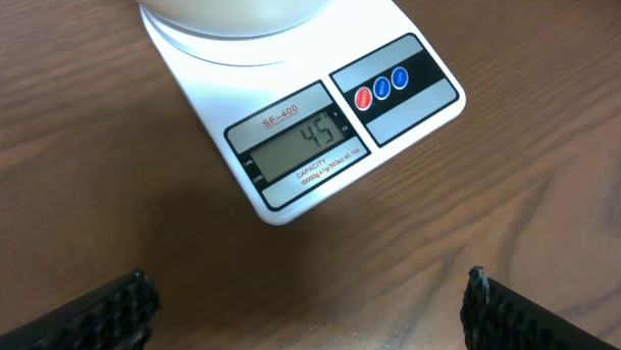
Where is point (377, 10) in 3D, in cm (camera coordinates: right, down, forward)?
(4.5, -10.9, 22.0)

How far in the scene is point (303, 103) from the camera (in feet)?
0.64

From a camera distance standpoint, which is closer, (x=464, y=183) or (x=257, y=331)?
(x=257, y=331)

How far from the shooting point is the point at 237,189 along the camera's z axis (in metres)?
0.20

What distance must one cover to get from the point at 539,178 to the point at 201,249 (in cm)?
21.2

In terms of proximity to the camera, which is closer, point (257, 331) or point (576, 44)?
point (257, 331)

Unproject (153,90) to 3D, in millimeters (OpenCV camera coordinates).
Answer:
(-103, -56, 218)

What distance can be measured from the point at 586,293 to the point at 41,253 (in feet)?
1.00

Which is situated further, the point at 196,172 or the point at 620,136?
the point at 620,136

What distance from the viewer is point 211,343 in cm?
16.8

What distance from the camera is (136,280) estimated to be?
9.0cm

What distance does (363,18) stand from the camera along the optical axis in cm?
21.6

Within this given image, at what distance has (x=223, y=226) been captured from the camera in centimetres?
18.9

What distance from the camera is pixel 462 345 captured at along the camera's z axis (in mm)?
173

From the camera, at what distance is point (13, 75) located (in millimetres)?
217

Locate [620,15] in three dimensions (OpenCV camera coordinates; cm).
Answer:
(24.6, -12.6, 26.1)

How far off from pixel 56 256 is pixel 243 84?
0.460 feet

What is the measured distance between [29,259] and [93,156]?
6.5 cm

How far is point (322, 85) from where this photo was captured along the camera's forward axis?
0.655ft

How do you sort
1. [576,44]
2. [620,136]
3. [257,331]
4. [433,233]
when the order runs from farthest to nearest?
[576,44] > [620,136] > [433,233] > [257,331]

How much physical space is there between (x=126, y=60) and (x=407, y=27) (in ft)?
0.62

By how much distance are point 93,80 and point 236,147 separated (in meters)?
0.12

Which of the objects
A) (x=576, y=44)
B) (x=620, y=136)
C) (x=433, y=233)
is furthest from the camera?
(x=576, y=44)
